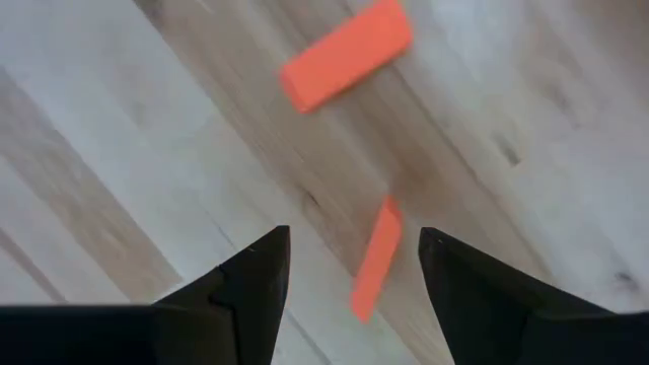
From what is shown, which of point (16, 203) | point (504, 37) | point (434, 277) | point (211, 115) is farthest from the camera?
point (16, 203)

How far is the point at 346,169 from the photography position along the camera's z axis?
15.6 cm

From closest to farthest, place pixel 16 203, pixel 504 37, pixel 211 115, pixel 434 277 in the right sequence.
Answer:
pixel 434 277, pixel 504 37, pixel 211 115, pixel 16 203

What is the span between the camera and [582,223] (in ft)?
0.459

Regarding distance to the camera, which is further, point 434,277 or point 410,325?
point 410,325

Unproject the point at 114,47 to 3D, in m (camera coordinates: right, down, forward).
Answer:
(-0.106, -0.068, 0.164)

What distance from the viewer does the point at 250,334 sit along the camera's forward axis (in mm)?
68

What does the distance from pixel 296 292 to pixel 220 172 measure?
76 millimetres

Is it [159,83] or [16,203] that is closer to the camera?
[159,83]

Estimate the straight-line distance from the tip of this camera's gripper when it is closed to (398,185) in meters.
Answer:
0.052

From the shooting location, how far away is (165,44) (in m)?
0.158

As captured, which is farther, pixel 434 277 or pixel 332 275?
pixel 332 275

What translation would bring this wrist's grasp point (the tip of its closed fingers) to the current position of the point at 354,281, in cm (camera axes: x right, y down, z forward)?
(0.5, 3.2, 6.1)

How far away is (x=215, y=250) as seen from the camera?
183mm

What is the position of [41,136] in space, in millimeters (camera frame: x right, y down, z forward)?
(-163, -27, 187)

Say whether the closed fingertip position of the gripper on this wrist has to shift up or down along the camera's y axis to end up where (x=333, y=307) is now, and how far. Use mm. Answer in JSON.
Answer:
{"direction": "down", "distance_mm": 49}

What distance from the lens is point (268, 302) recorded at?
7.9 cm

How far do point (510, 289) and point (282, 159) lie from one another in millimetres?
117

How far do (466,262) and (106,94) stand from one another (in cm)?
18.7

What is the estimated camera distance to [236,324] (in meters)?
0.060

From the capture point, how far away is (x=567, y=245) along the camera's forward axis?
0.144 meters

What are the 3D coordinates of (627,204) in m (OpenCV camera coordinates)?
(0.125, 0.009, 0.135)

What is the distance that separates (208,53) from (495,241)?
160 mm

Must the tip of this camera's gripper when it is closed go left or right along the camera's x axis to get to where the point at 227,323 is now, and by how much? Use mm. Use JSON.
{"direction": "left", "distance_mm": 27}

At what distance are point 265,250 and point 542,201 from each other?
0.405ft

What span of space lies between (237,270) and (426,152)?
10.3 cm

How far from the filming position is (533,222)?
14.4 cm
